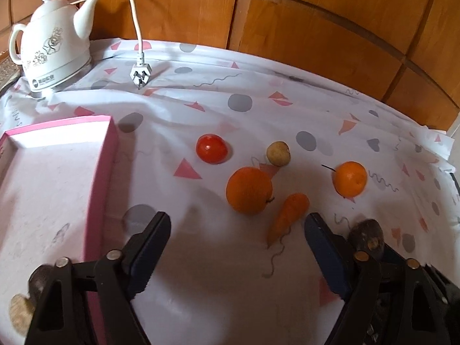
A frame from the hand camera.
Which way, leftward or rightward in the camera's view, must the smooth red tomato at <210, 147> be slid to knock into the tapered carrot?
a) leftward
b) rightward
b
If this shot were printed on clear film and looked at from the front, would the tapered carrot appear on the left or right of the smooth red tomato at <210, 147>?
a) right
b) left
a
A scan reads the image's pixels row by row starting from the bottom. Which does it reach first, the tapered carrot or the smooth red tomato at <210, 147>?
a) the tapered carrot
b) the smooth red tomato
a
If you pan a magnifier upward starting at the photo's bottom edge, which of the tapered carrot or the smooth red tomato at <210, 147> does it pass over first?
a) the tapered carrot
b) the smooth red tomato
a
